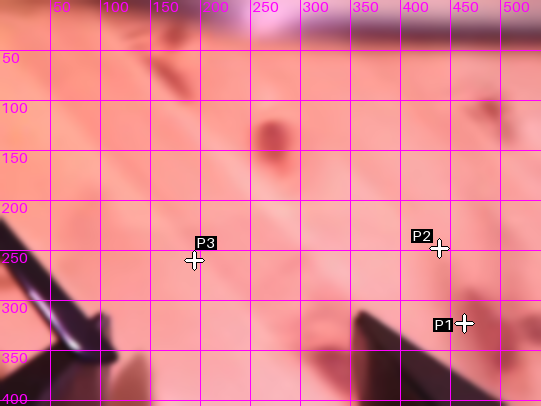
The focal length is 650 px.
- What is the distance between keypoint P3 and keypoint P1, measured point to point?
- 5.3 inches
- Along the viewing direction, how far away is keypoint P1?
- 12.3 inches
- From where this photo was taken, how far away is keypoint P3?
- 10.4 inches
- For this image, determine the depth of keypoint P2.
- 12.9 inches
